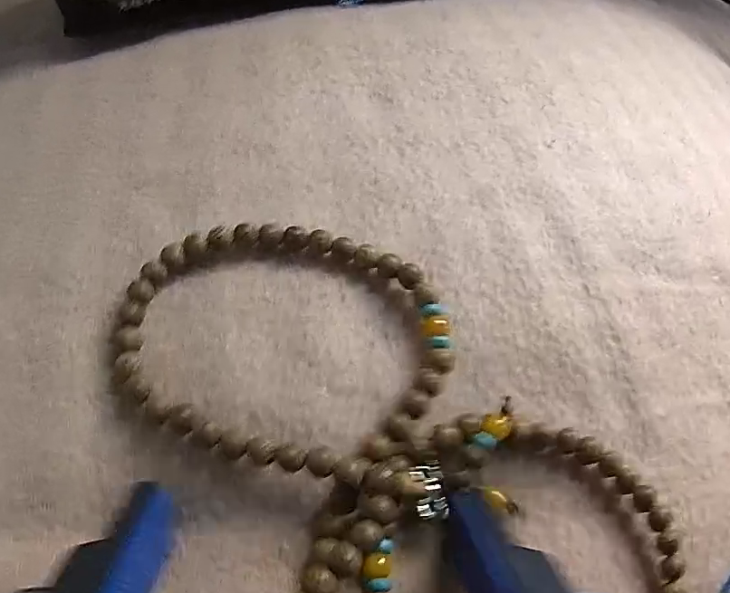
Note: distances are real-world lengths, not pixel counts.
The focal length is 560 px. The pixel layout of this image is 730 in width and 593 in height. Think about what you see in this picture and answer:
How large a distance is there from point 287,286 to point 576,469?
3.35 inches

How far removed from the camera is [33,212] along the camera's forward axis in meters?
0.144

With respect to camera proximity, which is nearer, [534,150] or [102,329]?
[102,329]

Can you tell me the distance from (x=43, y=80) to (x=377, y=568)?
202 millimetres

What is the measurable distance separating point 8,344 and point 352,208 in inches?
3.96

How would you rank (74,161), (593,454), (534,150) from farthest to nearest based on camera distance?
(534,150) > (74,161) > (593,454)

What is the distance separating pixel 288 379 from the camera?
0.127m

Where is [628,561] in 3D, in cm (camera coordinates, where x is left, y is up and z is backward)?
(-6.5, -6.1, -11.2)

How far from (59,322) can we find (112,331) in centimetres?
1.6

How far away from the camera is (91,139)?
6.36 inches

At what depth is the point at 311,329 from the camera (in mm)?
135

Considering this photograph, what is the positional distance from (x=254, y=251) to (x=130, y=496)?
7.0 centimetres

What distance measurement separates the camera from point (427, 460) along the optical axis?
0.388 feet

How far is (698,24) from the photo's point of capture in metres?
0.291

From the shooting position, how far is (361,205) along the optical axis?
0.158 m

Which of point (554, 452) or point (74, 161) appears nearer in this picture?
point (554, 452)

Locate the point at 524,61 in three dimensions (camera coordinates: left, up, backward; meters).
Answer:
(-0.068, 0.099, -0.214)

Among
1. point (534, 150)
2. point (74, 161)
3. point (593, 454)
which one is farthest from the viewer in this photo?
point (534, 150)

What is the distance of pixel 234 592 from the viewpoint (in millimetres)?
100

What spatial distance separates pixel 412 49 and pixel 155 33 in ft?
0.337

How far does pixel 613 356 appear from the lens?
0.466ft

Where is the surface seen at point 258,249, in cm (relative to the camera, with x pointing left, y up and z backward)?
(2.8, 1.3, -14.6)

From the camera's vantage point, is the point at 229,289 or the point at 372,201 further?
the point at 372,201
